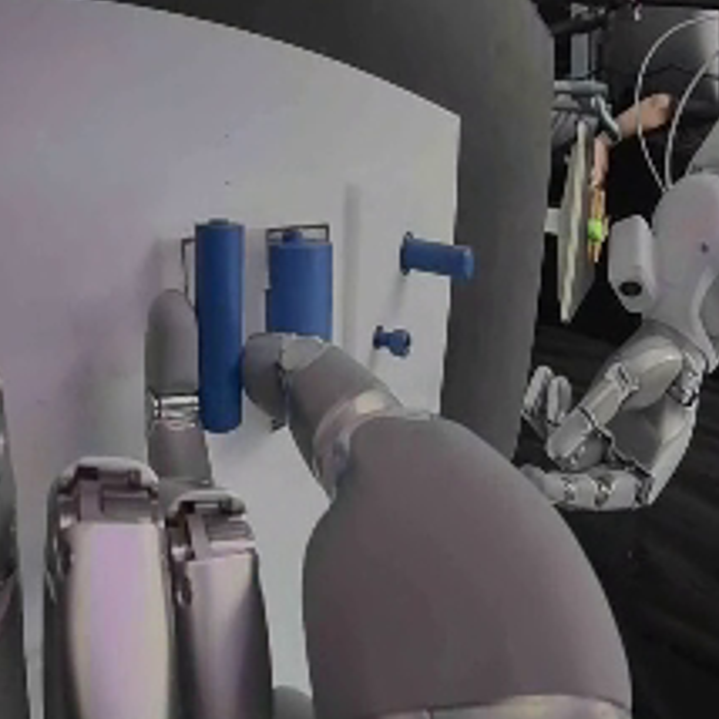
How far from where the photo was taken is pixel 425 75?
0.30m

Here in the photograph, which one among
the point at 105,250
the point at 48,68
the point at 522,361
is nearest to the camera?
the point at 48,68

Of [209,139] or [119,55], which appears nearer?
[119,55]

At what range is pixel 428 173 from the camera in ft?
1.01

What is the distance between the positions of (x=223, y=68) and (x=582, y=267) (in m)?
1.71

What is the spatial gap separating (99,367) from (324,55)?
0.16 m

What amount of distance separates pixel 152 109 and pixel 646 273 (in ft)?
1.19

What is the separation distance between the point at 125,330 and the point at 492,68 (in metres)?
0.41

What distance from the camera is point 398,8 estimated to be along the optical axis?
25.9 cm

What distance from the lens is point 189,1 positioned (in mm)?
140

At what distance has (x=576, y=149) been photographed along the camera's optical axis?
1.37 metres

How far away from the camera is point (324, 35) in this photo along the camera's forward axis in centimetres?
20.5

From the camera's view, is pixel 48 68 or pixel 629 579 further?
pixel 629 579

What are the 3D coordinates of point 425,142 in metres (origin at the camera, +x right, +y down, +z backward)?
(0.047, -0.117, -0.298)

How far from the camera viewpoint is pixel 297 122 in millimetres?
193

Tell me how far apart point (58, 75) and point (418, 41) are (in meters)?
0.24

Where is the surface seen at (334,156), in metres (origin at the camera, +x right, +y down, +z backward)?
(-0.010, -0.081, -0.218)

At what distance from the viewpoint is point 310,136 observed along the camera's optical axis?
0.20 m

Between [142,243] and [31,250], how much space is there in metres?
0.04

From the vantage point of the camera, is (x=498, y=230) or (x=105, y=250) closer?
(x=105, y=250)

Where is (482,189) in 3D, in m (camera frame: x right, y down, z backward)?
(0.119, -0.130, -0.422)

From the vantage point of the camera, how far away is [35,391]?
11.2 centimetres

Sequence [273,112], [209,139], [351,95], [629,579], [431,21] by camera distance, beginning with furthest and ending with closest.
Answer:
1. [629,579]
2. [431,21]
3. [351,95]
4. [273,112]
5. [209,139]
